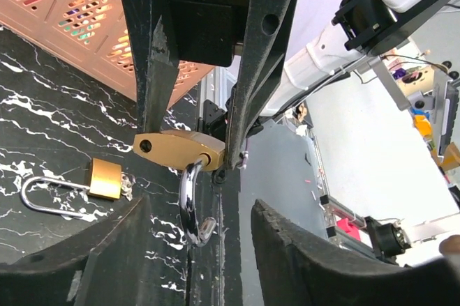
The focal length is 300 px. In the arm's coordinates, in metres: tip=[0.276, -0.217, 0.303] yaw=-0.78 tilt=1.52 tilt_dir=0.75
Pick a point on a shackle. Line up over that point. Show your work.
Shackle: at (190, 205)
Going straight down, the gripper lands at: (25, 297)
Offset right in the image ≈ -0.009 m (as if seen from straight overhead; perspective puts the point's pixel right of the landing spot)
Offset up in the image ≈ -0.007 m (as if seen from straight overhead; perspective puts the point's pixel above the landing spot)
Image right, in the arm's axes = (cos(yaw), sin(yaw)) = (cos(-0.78), sin(-0.78)) = (0.711, -0.703)
Image up, in the arm's axes = (-sin(yaw), cos(yaw)) = (0.703, 0.711)
Move = offset right × image right + offset up × image up = -0.009 × (0.711, -0.703) + (-0.007) × (0.703, 0.711) = (-0.011, 0.001) m
New position = tip + move = (0.276, -0.217) + (-0.011, 0.001) = (0.265, -0.216) m
Length of the move = √((-0.011)² + 0.001²) = 0.011 m
Already lined up (within 0.02 m)? 0.011 < 0.02, so yes
